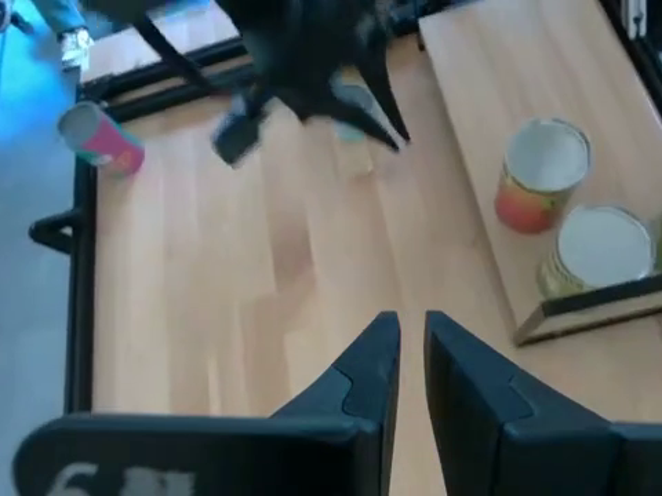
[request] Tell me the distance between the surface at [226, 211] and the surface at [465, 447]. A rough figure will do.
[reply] Around 21 inches.
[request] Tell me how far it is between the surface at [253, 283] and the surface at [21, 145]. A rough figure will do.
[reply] Just about 74 inches.
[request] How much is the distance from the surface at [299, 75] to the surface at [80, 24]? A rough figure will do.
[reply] Around 87 inches, point to point.
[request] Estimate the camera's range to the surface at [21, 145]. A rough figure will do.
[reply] Estimated at 76 inches.
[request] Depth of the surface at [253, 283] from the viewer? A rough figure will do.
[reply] Roughly 21 inches.
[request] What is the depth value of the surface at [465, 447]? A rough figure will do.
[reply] Around 3 inches.
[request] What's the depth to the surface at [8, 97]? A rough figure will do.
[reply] It's about 81 inches away.
